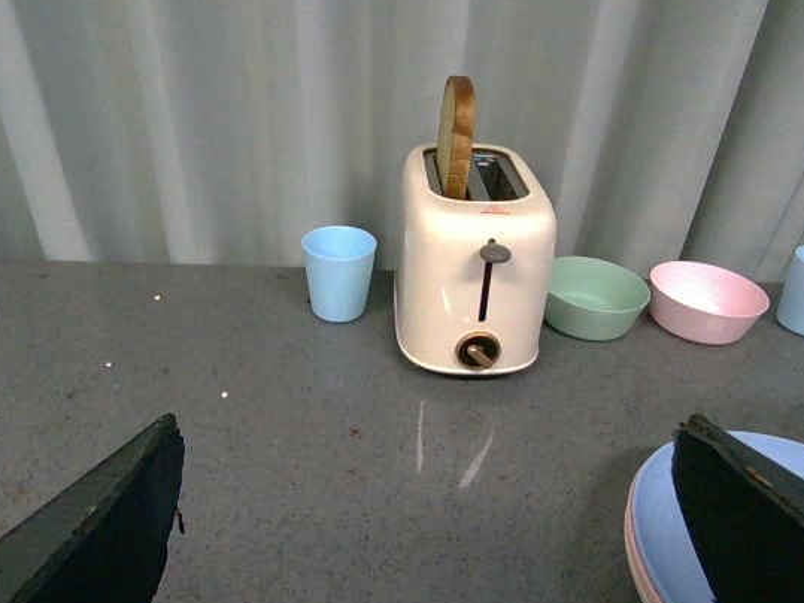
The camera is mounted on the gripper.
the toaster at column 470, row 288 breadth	0.130 m.
